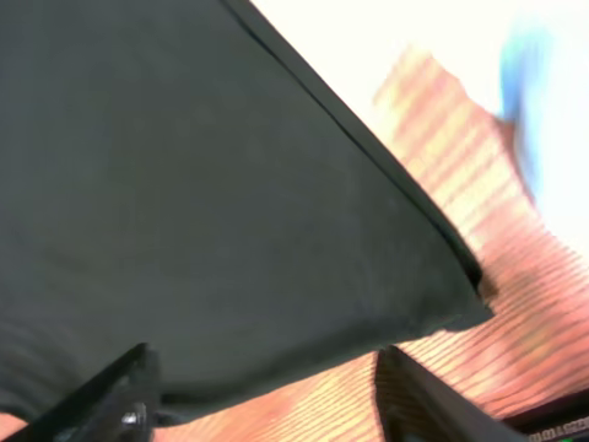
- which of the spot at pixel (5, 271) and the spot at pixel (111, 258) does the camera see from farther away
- the spot at pixel (5, 271)
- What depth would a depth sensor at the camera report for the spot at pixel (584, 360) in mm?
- around 228 millimetres
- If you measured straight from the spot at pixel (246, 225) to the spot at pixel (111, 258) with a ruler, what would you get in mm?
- around 130 millimetres
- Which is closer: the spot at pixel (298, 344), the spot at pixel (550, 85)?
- the spot at pixel (550, 85)
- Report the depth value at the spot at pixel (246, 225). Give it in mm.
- around 250 millimetres
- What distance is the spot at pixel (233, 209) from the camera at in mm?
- around 247 millimetres
